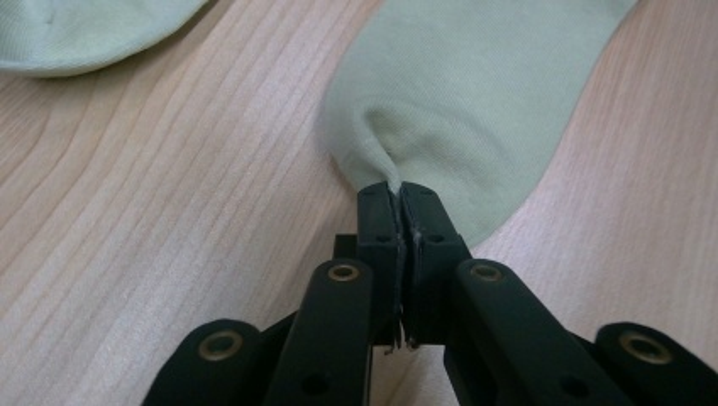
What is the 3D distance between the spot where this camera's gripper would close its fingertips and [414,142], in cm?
2.7

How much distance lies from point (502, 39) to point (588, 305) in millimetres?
94

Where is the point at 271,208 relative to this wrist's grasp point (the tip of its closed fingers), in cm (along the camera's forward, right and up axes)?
(0.1, -3.7, 0.6)

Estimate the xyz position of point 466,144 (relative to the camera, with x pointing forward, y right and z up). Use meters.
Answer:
(0.101, 0.030, 0.016)

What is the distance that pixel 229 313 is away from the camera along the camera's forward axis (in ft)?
0.346

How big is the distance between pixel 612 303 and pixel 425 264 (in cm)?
7.3

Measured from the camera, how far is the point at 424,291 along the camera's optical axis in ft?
0.256

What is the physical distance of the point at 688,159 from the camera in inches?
4.88

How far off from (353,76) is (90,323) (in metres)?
0.109

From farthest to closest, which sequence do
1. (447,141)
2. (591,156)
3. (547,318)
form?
(591,156), (447,141), (547,318)

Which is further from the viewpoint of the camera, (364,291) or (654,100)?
(654,100)

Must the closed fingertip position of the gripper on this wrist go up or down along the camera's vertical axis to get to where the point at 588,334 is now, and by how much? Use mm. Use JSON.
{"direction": "down", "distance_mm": 31}

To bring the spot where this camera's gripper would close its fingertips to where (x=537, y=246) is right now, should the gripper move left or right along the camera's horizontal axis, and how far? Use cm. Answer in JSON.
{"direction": "right", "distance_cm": 4.6}

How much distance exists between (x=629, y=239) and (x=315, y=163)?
0.103 m

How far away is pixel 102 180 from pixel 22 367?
56mm

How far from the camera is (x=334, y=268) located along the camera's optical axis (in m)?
0.074

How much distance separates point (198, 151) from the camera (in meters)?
0.119

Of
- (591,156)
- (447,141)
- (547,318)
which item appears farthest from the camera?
(591,156)

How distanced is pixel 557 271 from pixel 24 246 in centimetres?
16.1

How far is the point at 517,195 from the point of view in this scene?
11.7 cm

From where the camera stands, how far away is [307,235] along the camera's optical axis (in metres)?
0.113

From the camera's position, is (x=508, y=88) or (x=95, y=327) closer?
(x=95, y=327)

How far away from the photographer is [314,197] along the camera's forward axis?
0.116 metres

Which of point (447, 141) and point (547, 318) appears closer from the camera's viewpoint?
point (547, 318)

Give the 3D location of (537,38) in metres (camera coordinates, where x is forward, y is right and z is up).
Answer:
(0.133, 0.065, 0.060)

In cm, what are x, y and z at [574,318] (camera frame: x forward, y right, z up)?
(10.8, 6.4, -3.4)

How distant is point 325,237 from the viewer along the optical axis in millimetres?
113
